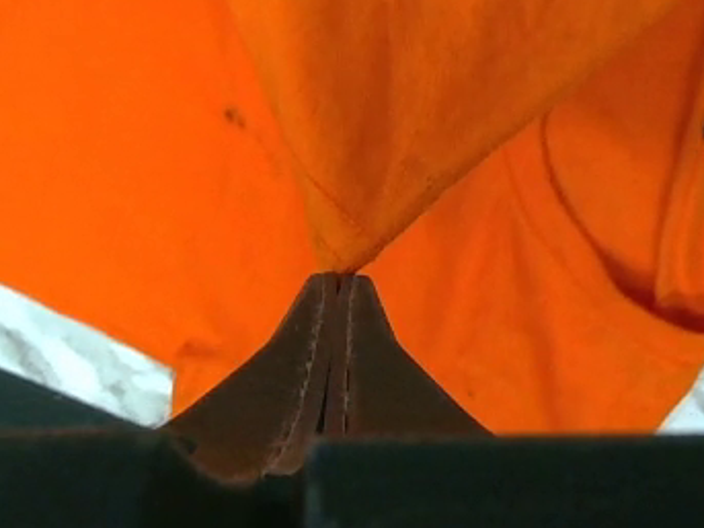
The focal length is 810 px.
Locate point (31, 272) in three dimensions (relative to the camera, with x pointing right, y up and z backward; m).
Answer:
(-0.176, -0.004, -0.450)

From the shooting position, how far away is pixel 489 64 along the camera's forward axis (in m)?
0.21

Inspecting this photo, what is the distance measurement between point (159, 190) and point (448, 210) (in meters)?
0.14

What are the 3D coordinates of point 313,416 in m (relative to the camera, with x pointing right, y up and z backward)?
(-0.004, -0.016, -0.087)

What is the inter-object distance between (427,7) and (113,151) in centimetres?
21.8

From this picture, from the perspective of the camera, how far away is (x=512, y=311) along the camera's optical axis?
33.2cm

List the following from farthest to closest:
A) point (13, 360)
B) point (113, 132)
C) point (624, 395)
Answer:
1. point (13, 360)
2. point (113, 132)
3. point (624, 395)

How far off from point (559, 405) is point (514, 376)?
0.02m

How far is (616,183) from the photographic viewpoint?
288 millimetres

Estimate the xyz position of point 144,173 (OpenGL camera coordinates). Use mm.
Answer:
(-98, 43, -383)

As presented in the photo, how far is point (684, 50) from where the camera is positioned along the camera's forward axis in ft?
0.85

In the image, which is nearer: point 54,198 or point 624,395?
point 624,395

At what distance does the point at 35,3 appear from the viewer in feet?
1.19

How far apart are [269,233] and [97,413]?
0.639ft

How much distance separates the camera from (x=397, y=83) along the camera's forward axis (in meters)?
0.21

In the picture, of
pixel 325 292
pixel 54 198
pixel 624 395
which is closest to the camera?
pixel 325 292

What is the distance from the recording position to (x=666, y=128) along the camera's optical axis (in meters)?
0.27

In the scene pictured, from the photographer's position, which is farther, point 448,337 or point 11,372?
point 11,372

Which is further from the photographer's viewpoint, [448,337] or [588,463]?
[448,337]

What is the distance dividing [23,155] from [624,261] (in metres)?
0.30

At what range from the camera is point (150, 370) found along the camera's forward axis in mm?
449

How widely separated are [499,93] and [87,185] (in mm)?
256

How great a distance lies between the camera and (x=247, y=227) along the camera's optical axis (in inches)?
14.49
